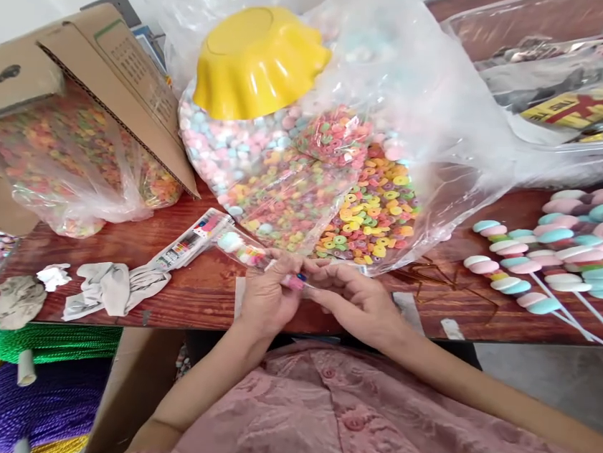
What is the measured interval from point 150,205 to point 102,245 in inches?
6.92

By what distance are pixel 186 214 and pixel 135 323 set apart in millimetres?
288

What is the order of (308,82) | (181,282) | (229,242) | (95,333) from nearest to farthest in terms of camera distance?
(229,242) < (181,282) < (308,82) < (95,333)

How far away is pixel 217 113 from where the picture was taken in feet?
1.375

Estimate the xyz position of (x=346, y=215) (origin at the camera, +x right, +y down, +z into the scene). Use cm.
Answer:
(6.4, -2.1, 37.3)

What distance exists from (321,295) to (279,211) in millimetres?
205

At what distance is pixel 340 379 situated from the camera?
0.238m

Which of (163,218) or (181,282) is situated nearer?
(181,282)

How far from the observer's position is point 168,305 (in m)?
0.334

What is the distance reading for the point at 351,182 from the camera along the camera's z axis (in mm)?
364

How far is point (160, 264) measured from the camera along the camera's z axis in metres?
0.354

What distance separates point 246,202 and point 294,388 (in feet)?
1.161

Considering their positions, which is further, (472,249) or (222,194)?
(222,194)

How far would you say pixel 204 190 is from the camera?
478 millimetres

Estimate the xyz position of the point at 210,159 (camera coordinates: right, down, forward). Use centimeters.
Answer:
(-18.7, -18.1, 44.6)

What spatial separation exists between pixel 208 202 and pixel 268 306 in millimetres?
333

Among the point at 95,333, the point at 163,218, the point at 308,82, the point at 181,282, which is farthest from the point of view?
the point at 95,333

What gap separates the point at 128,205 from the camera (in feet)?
1.240

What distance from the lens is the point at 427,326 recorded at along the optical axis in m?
0.317

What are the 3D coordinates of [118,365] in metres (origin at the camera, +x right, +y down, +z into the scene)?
(-0.497, 0.508, 0.486)

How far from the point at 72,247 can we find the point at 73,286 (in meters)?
0.133

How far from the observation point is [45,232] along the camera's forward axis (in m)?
0.461
